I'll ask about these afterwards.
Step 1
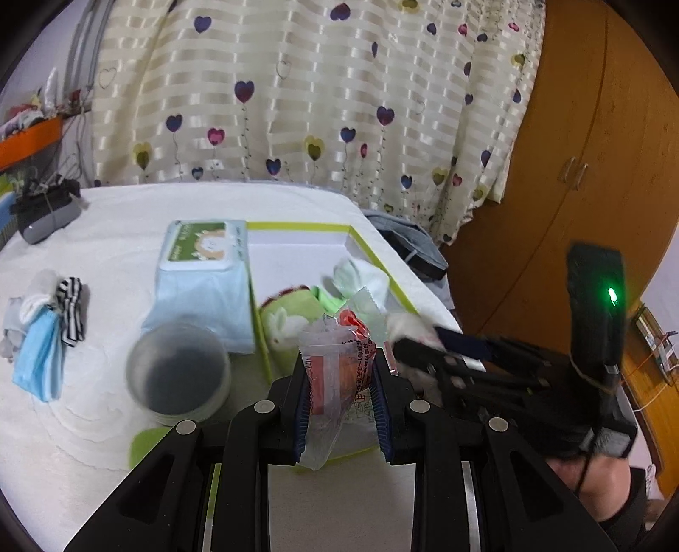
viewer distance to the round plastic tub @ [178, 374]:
0.131 m
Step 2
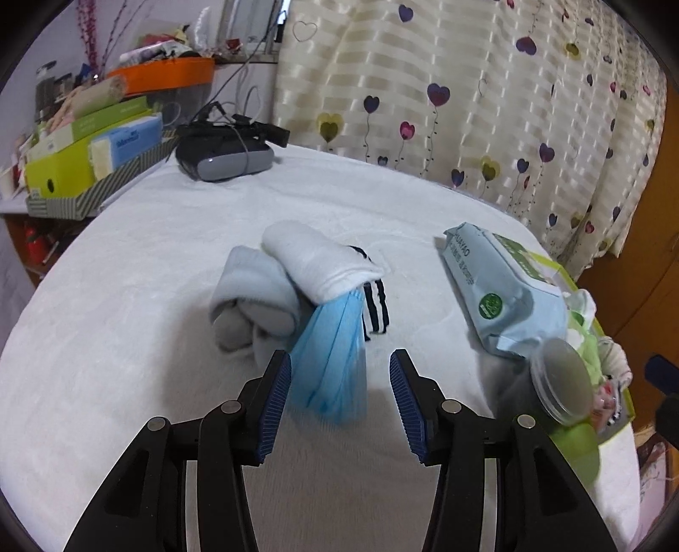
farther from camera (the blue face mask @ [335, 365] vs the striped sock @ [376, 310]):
the striped sock
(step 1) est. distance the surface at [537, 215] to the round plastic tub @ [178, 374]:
0.999 m
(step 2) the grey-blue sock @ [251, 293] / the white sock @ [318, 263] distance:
0.042 m
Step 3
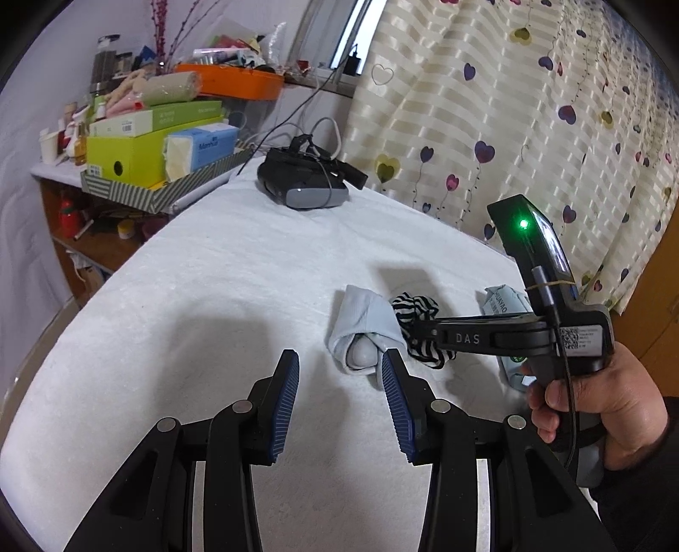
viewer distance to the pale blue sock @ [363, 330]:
0.194 m
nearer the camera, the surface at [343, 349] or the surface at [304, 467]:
the surface at [304, 467]
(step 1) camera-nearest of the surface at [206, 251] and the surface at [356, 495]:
the surface at [356, 495]
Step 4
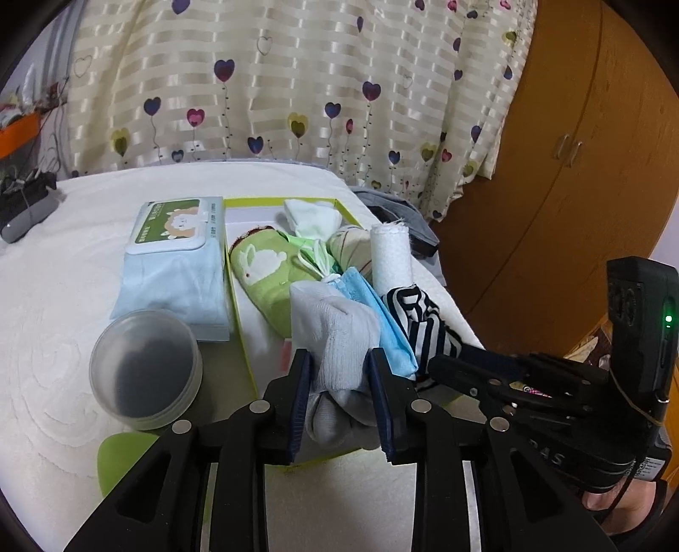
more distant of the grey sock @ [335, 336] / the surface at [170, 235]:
the surface at [170, 235]
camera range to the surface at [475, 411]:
0.194 m
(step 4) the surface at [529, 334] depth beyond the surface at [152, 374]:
0.632 m
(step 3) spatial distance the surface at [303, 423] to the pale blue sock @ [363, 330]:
0.081 m
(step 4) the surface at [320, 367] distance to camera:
0.105 m
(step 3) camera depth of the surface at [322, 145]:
0.641 m
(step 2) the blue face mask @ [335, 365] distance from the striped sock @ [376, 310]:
0.064 m
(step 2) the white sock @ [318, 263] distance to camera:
0.150 m
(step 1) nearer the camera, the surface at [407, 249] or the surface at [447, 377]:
the surface at [447, 377]
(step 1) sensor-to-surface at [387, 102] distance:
0.652 m
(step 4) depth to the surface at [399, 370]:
0.145 m
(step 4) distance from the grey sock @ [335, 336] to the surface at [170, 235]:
0.141 m
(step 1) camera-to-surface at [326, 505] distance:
0.134 m
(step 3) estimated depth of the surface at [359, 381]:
0.202 m
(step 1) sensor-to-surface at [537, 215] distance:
0.683 m
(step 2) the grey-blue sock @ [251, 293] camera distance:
0.142 m
